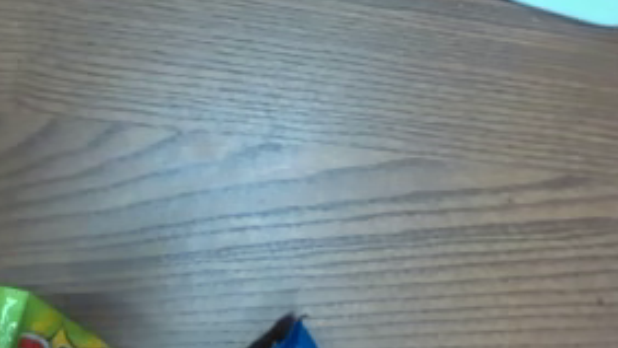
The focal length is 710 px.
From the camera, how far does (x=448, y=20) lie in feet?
1.37

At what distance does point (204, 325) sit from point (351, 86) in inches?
5.98

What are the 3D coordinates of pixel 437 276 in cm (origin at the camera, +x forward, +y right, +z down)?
(40.6, 7.0, 5.8)

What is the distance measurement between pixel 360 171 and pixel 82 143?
0.15m

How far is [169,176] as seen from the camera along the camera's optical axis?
36.6 cm

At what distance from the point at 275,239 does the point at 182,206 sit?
5.2 cm

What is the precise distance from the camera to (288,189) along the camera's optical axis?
1.260 feet

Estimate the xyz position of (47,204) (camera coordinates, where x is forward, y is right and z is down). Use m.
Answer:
(0.346, -0.132, 0.015)

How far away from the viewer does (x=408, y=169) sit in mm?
405

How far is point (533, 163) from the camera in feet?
1.41

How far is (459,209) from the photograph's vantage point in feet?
1.35

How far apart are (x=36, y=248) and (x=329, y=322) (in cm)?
15.9

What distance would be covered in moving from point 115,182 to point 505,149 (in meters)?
0.22

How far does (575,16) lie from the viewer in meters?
0.43

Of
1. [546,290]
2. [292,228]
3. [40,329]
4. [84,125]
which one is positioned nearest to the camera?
[40,329]

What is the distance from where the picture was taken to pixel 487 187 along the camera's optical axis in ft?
1.37

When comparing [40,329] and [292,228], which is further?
[292,228]

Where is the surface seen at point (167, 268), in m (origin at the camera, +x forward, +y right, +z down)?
(0.362, -0.074, 0.049)

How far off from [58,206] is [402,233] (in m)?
0.19

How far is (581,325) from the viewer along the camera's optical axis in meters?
0.43

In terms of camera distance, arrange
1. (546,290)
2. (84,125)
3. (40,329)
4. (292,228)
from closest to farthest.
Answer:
(40,329) < (84,125) < (292,228) < (546,290)

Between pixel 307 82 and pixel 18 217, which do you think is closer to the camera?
pixel 18 217

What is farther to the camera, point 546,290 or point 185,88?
point 546,290
